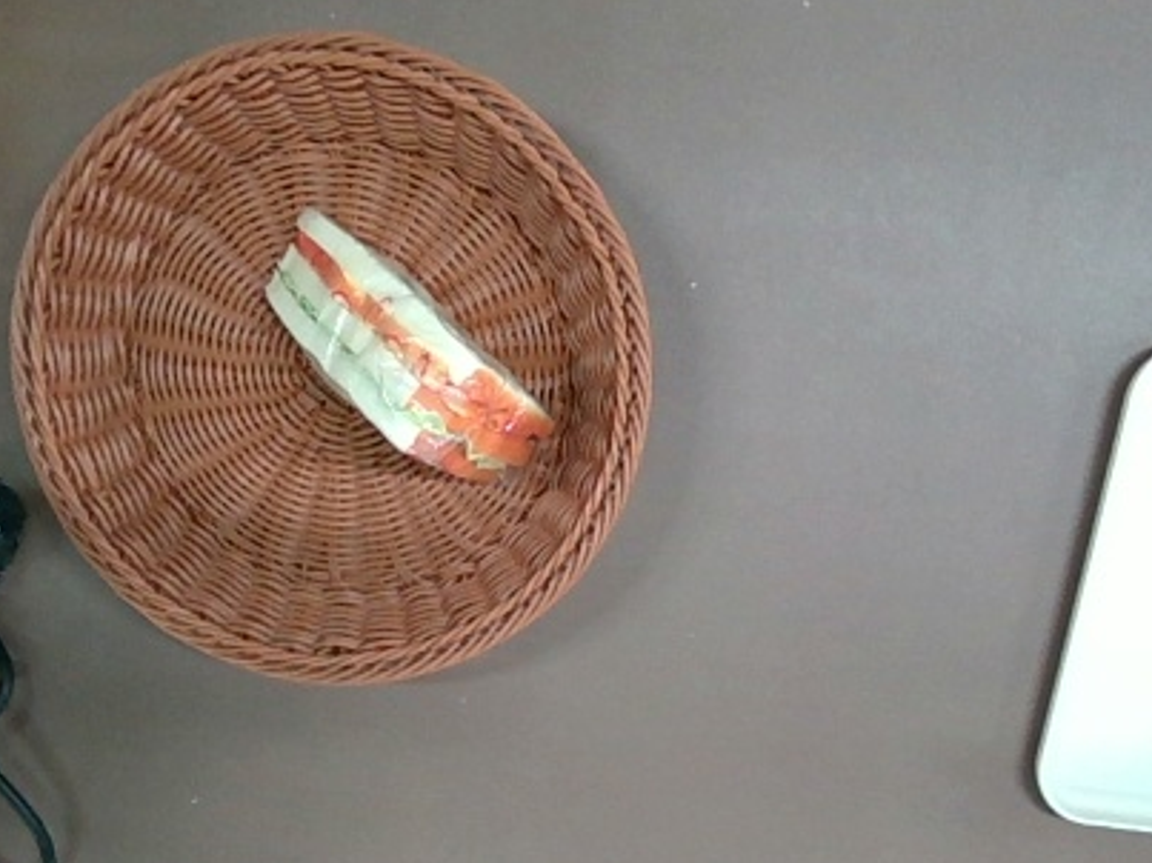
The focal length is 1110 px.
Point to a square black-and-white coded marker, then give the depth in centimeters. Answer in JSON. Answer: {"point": null, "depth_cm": null}
